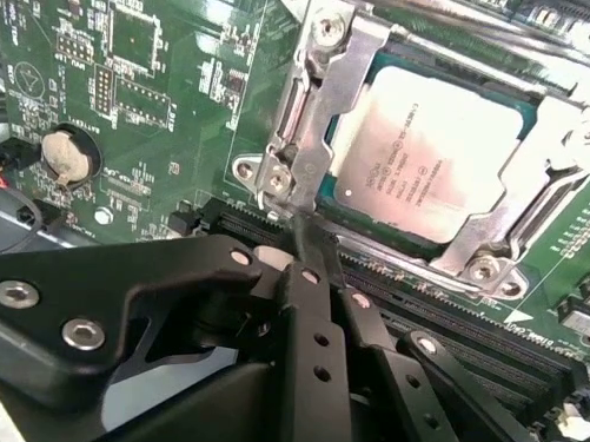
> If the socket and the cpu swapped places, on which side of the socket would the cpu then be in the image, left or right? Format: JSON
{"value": "left"}
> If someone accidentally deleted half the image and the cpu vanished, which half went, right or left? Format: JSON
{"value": "right"}
